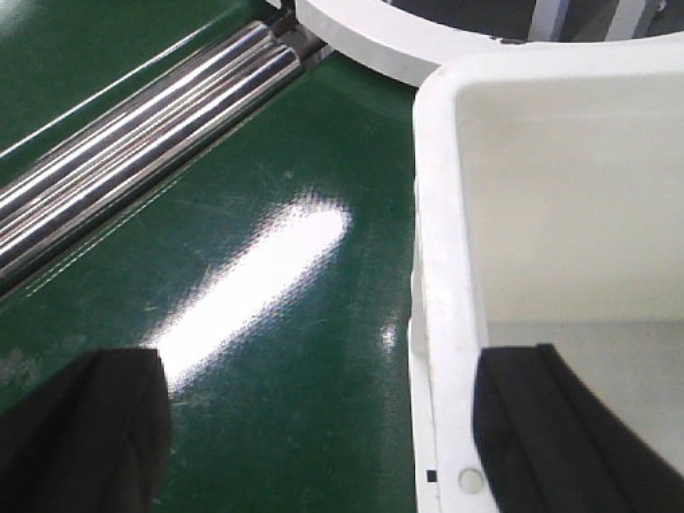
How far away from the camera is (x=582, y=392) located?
98 mm

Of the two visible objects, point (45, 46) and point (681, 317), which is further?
point (45, 46)

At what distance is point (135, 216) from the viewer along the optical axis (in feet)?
1.613

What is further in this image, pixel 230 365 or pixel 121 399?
pixel 230 365

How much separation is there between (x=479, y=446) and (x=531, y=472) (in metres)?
0.031

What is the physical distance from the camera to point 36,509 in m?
0.079

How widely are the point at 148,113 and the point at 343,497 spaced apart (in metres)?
0.340

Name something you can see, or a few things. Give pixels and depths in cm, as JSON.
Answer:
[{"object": "glossy green worktop", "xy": [350, 132], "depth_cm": 51.3}]

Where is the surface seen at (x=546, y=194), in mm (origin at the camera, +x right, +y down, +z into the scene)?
(88, -27, 292)

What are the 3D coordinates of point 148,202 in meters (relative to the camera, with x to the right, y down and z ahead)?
(-0.147, -0.041, 0.498)

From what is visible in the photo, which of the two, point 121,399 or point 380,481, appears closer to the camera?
point 121,399

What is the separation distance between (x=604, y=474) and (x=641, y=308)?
347mm

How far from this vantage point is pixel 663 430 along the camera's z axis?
0.393 metres

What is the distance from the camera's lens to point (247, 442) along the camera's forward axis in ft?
1.334

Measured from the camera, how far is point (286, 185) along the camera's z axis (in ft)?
1.621

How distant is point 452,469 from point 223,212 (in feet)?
1.122

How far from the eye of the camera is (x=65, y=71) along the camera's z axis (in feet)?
1.880

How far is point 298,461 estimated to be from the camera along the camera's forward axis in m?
0.400
